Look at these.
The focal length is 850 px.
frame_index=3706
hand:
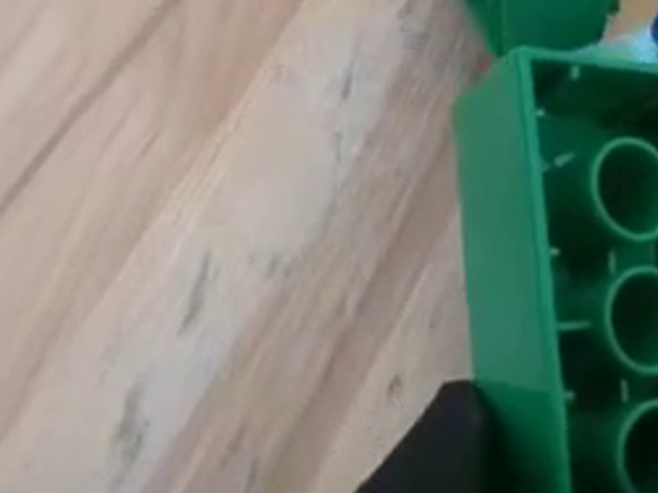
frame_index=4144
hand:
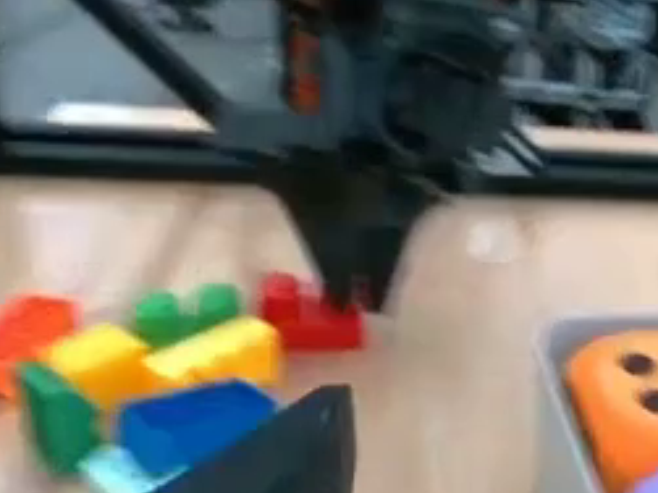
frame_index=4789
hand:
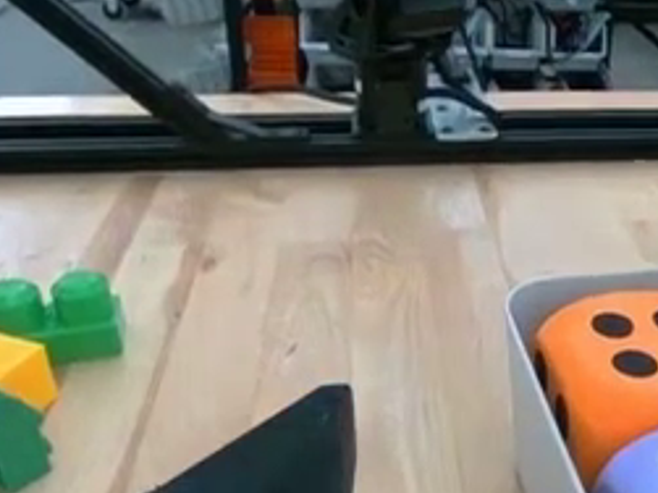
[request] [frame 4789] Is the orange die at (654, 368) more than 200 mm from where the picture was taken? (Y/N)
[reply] Y.
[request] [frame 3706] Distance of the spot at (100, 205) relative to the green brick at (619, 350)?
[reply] 97 mm.
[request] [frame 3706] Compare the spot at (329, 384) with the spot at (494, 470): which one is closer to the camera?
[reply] The spot at (494, 470).
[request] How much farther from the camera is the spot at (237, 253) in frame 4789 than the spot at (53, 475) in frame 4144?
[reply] 156 mm.
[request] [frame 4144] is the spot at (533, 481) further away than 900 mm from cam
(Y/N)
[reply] N.
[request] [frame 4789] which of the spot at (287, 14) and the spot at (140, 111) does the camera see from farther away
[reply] The spot at (287, 14).
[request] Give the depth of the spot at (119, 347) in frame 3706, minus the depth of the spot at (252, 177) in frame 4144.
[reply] -567 mm.
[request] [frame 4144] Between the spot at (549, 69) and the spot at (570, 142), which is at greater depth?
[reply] The spot at (549, 69).
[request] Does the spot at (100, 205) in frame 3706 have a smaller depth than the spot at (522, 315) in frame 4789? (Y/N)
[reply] Y.
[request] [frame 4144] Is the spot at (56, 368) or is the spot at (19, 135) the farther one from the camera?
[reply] The spot at (19, 135).
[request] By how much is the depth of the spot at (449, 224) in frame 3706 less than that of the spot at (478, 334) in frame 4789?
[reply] 320 mm.
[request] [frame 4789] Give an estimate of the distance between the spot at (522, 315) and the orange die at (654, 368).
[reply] 70 mm.
